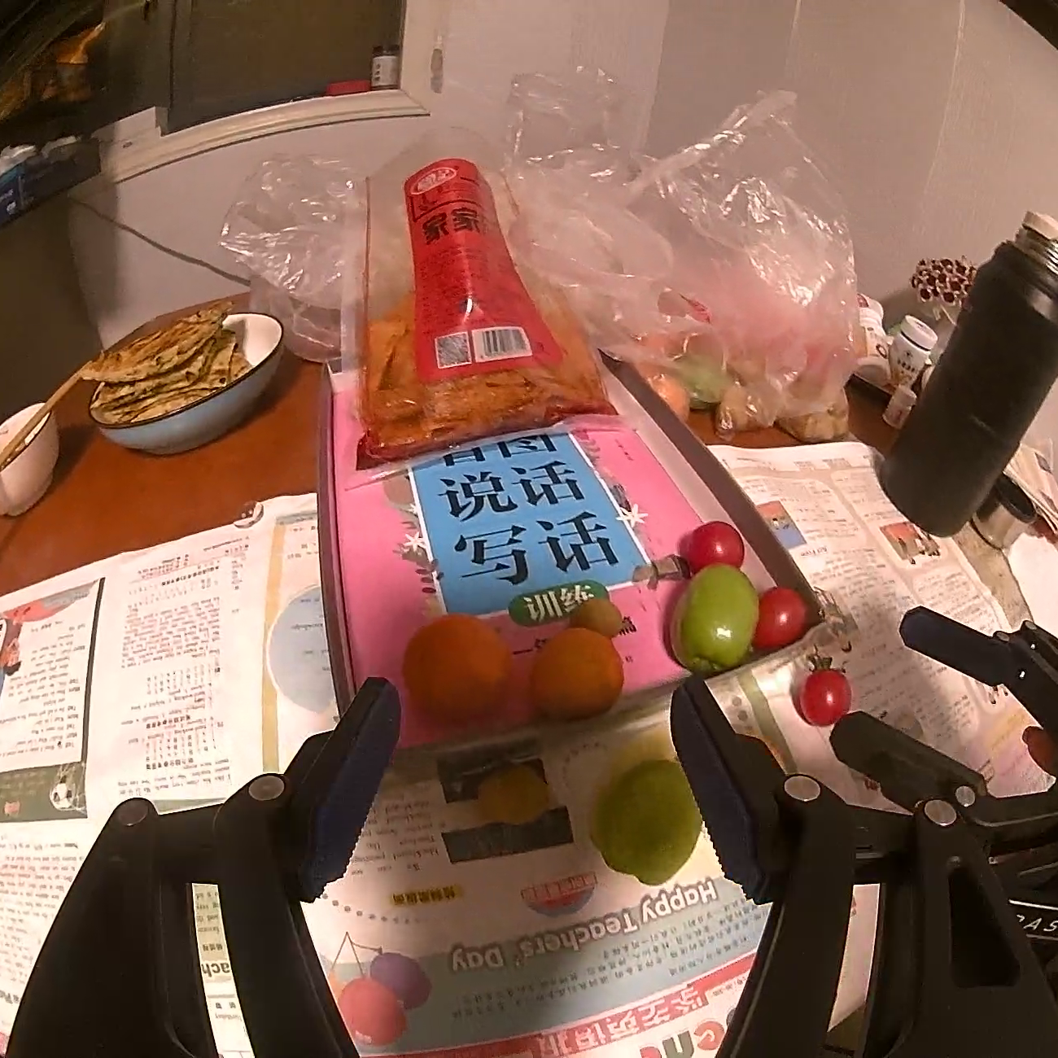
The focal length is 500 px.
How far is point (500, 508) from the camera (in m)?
0.287
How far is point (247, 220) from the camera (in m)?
0.302
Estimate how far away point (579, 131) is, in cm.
41.7
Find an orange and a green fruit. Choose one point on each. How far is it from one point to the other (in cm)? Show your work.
Orange: at (574, 681), depth ≈ 19.1 cm
Green fruit: at (647, 820), depth ≈ 15.9 cm
Gap across the image ≈ 5.2 cm
Depth gap = 19.1 - 15.9 = 3.2 cm
Total distance = √(gap across the image² + depth gap²) = √(5.2² + 3.2²) = 6.1 cm
